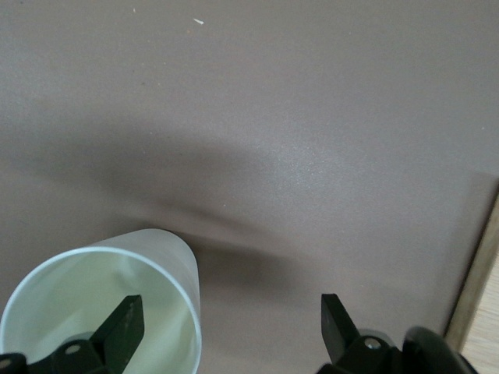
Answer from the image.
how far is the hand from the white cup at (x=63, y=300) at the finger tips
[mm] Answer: 83
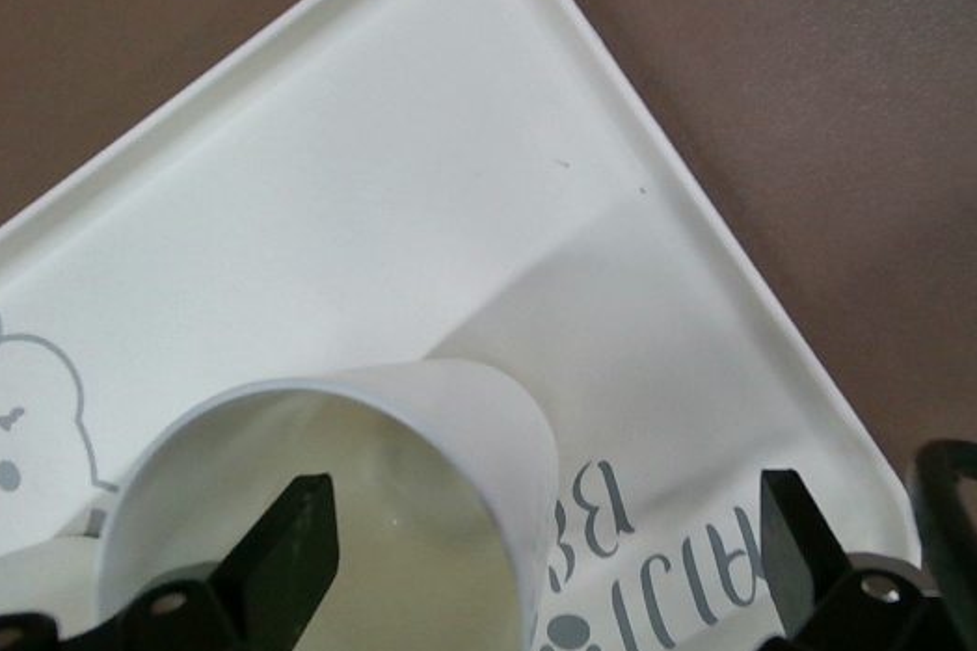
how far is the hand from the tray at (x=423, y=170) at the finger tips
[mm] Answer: 91
